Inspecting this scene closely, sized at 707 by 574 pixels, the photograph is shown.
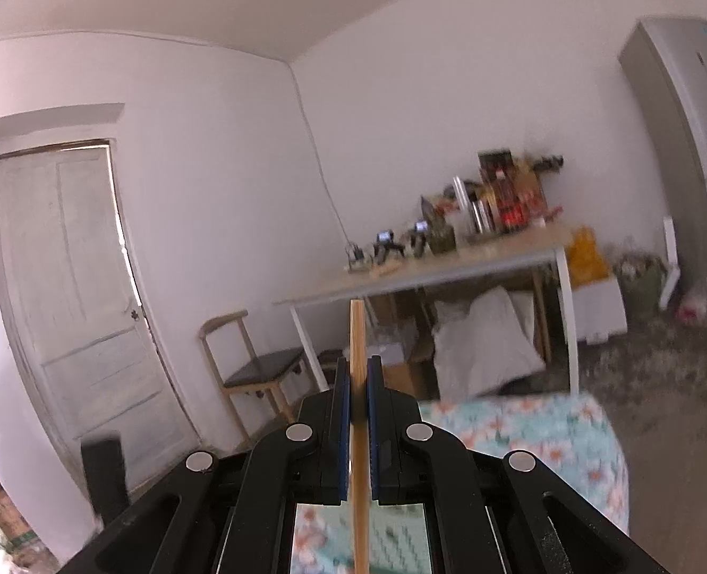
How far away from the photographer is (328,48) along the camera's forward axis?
2.281 meters

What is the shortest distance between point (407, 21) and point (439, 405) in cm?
260.7

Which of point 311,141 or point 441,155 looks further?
point 311,141

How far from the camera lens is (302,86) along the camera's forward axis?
252.5 cm

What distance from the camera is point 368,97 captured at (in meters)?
2.215

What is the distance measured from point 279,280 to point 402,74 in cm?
173.4

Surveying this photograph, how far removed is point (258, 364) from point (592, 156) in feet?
7.520

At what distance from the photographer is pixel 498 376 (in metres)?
1.400

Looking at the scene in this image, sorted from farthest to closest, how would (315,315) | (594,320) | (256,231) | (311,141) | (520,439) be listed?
(311,141) → (315,315) → (256,231) → (594,320) → (520,439)

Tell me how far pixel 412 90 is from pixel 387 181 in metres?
0.720

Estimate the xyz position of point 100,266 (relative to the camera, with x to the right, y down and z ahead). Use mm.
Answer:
(-1377, -112, 1382)

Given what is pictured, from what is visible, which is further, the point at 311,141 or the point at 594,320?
the point at 311,141

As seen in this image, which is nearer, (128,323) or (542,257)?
(542,257)

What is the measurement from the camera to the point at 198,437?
165.1cm

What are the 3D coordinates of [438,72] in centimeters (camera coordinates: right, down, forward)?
(58.1, -150.6, 187.3)

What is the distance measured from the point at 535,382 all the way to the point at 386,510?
1.371m

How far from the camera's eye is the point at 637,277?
1277 mm

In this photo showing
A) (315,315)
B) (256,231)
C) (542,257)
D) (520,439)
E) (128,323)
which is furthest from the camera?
(315,315)

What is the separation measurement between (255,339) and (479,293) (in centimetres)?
130.5

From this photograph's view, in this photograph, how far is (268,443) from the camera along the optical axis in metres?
0.071

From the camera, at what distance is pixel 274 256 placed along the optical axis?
2.091m

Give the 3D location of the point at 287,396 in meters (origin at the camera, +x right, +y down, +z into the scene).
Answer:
(-0.417, 0.685, 1.945)

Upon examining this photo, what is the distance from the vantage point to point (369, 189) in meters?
2.417
